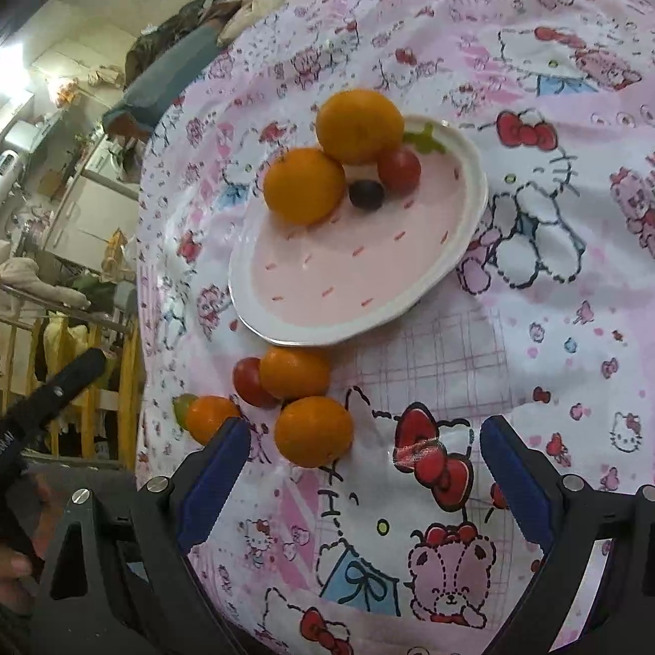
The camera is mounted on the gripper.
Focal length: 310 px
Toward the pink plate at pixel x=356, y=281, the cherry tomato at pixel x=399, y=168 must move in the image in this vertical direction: down.
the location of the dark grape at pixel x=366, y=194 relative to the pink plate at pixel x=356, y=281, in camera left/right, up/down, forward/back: 0.006 m to the right, 0.064 m up and 0.003 m forward
